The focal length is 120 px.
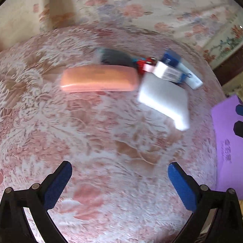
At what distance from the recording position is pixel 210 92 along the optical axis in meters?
0.34

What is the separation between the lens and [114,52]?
0.24 metres

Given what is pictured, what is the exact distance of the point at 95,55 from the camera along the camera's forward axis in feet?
0.83

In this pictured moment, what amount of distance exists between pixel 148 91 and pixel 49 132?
0.20 m

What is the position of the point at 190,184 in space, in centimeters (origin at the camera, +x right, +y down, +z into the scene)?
(5.2, 4.6, 6.5)

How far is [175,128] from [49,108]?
0.861ft

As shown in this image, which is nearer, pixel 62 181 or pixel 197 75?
pixel 62 181

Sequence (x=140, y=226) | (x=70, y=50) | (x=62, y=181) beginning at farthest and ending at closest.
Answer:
(x=70, y=50) → (x=140, y=226) → (x=62, y=181)

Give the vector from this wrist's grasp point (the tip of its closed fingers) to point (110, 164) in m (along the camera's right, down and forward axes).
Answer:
(-0.016, 0.028, 0.055)

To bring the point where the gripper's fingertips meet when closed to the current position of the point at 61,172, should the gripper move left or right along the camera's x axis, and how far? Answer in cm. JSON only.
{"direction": "left", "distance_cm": 4.9}

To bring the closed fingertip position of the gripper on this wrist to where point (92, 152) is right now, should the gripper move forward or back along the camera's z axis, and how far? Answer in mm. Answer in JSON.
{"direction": "forward", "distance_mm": 54}

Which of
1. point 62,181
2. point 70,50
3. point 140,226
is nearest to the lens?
point 62,181

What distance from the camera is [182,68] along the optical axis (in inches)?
10.61

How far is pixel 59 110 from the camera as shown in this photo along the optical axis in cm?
19.3

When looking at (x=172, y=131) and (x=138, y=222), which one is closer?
(x=138, y=222)

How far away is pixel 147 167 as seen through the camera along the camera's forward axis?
0.20m

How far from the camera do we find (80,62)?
236mm

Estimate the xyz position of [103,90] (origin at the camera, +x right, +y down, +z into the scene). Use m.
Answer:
(-0.034, -0.058, 0.211)

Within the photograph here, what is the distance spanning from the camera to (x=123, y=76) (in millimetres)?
200

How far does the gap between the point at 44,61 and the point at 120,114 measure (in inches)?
9.47

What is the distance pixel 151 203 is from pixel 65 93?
0.27m

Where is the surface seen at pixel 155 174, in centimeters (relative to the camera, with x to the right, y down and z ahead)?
(6.4, 9.9, 19.4)

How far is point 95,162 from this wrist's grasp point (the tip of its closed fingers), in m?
0.07

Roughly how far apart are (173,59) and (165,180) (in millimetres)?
303

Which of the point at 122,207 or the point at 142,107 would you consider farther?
the point at 142,107

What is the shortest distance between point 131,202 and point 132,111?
0.17 metres

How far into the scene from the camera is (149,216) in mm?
165
